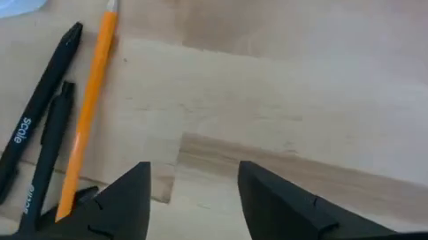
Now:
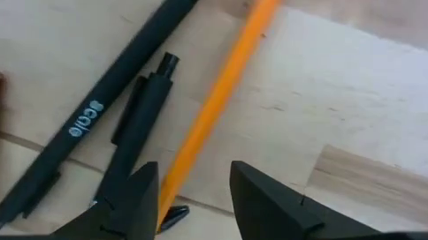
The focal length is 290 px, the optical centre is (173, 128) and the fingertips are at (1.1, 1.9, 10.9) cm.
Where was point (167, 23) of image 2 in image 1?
[60, 62]
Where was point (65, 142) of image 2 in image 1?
[14, 147]
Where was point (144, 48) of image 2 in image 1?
[51, 80]
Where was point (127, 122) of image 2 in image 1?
[47, 129]
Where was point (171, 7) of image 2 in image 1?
[59, 52]
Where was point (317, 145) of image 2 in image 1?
[177, 132]
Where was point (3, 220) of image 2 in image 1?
out of view
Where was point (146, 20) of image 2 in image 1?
[47, 64]
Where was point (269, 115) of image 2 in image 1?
[139, 114]
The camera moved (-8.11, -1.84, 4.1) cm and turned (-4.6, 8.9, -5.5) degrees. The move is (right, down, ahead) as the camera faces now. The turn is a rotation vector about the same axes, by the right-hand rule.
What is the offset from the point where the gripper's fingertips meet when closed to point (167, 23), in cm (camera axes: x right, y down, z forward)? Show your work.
Same point in image 1: (60, 62)
Lens distortion: small
Corrected for the turn = (60, 62) rotated by (4.6, -8.9, 5.5) degrees = (10, 17)
Disparity in x = 10 - 167 = -157 px
Pixels from centre = 10 - 173 = -163 px
Depth = (focal length * move right - pixels from centre * move ahead) / disparity = (290 * (-8.11) - (-163) * 4.1) / (-157) = (-2351.9 - (-668.3)) / (-157) = -1683.6 / (-157) = 10.7 cm
Right of the camera = (x - centre x) * depth / focal length = (167 - 173) * 10.7 / 290 = -0.2 cm
Down from the camera = (y - centre y) * depth / focal length = (23 - 128) * 10.7 / 290 = -3.9 cm
From the fingertips = (right, down, depth) - fingertips = (-0.2, -3.9, 10.7) - (1.1, 1.9, 10.9) = (-1.3, -5.8, -0.2) cm
Is that point where the fingertips would close? no
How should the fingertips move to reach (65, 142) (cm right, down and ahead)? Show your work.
Same point in image 1: (14, 147)
Lens distortion: small
Corrected for the turn = (14, 147) rotated by (4.6, -8.9, 5.5) degrees = (-51, 105)
Disparity in x = -51 - 65 = -116 px
Pixels from centre = -51 - 173 = -224 px
Depth = (focal length * move right - pixels from centre * move ahead) / disparity = (290 * (-8.11) - (-224) * 4.1) / (-116) = (-2351.9 - (-918.4)) / (-116) = -1433.5 / (-116) = 12.4 cm
Right of the camera = (x - centre x) * depth / focal length = (65 - 173) * 12.4 / 290 = -4.6 cm
Down from the camera = (y - centre y) * depth / focal length = (142 - 128) * 12.4 / 290 = 0.6 cm
From the fingertips = (right, down, depth) - fingertips = (-4.6, 0.6, 12.4) - (1.1, 1.9, 10.9) = (-5.7, -1.3, 1.5) cm
Is that point where the fingertips would close? no
